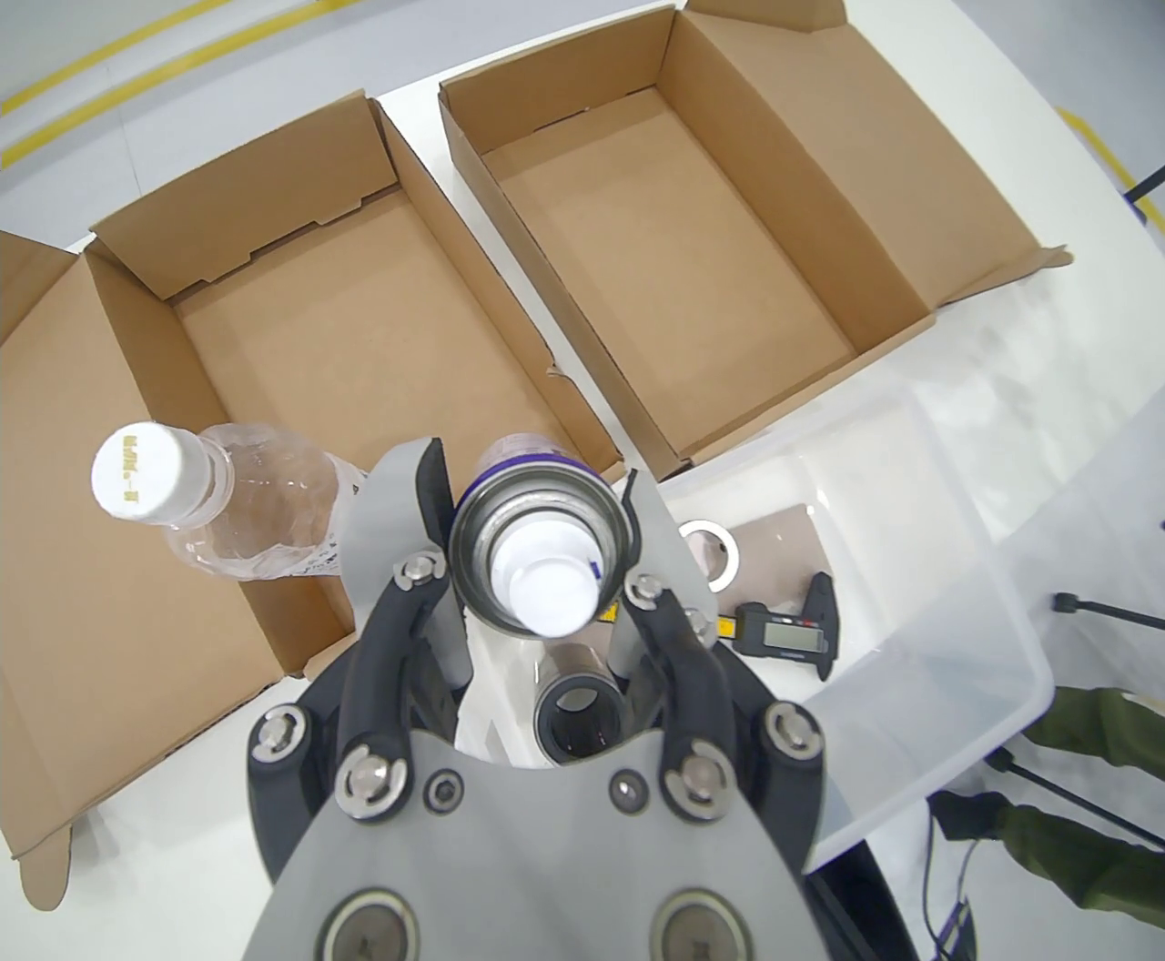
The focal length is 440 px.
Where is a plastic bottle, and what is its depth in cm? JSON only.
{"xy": [248, 501], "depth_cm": 15.3}
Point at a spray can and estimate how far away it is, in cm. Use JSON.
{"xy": [540, 541], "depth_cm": 9.5}
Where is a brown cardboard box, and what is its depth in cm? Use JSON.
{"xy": [730, 201], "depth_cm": 36.0}
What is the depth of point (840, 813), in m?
0.206
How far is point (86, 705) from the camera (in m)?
0.235
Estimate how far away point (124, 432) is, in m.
0.121
